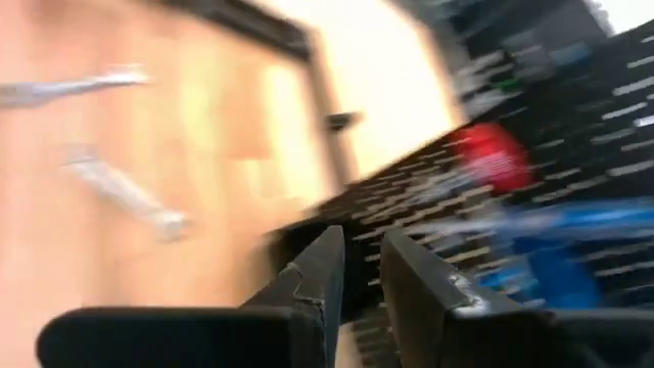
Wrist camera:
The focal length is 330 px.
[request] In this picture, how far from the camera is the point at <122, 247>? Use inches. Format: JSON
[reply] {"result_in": 11.8}
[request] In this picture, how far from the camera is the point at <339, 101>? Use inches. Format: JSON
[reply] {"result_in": 27.1}
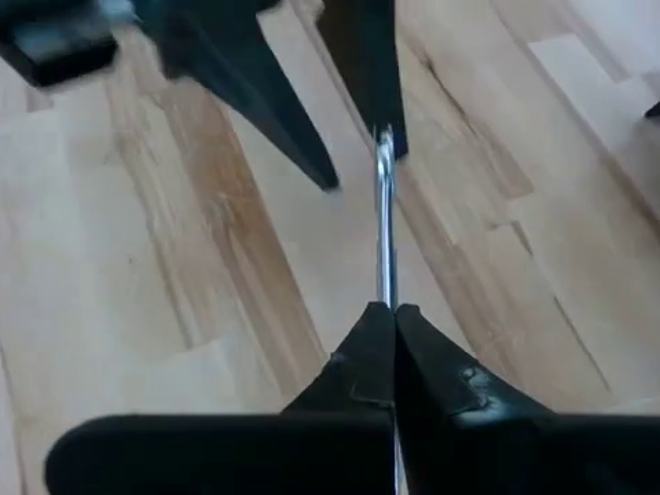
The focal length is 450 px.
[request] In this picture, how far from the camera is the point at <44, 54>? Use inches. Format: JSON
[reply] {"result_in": 5.9}
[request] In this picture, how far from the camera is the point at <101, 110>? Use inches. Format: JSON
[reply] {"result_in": 10.2}
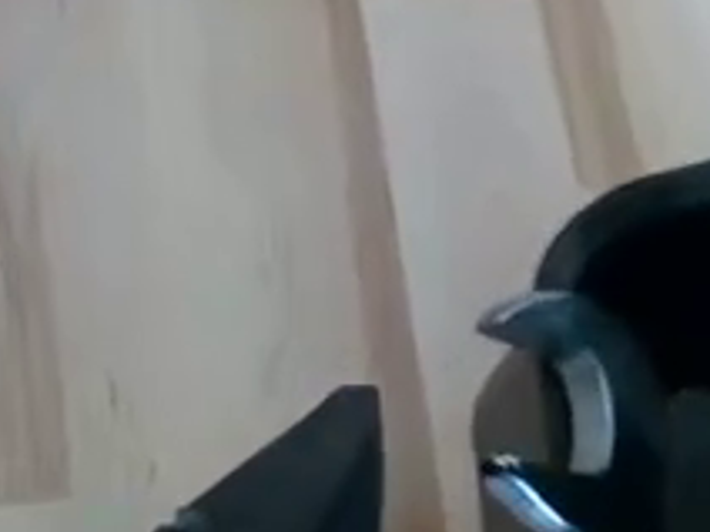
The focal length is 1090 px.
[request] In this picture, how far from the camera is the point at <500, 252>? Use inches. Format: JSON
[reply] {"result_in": 8.7}
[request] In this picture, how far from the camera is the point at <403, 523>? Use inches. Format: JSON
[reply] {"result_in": 7.7}
